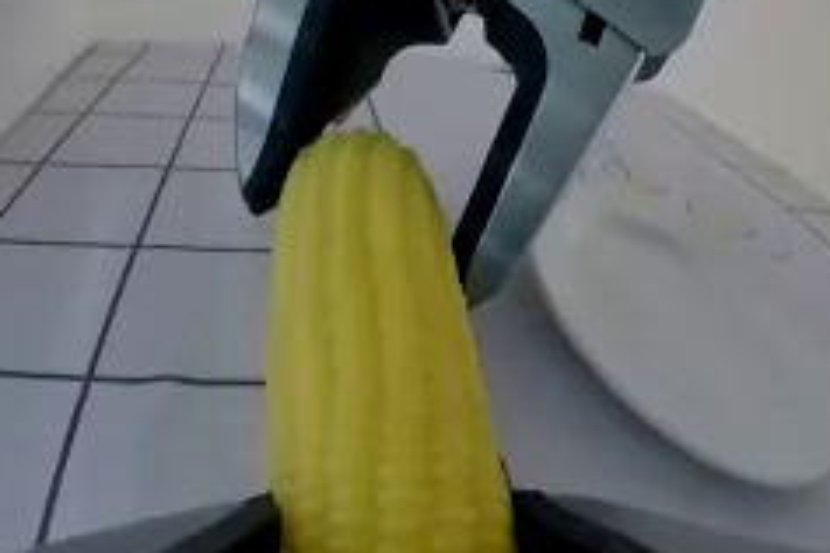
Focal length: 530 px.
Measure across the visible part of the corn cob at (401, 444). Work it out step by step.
Actual span: about 4.1 cm
Edges: (271, 466), (488, 430)
Apparent span = sqrt((488 - 271)^2 + (466 - 430)^2) = 220 px
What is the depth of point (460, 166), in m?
0.301
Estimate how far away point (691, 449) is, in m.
0.132
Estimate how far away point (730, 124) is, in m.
0.621
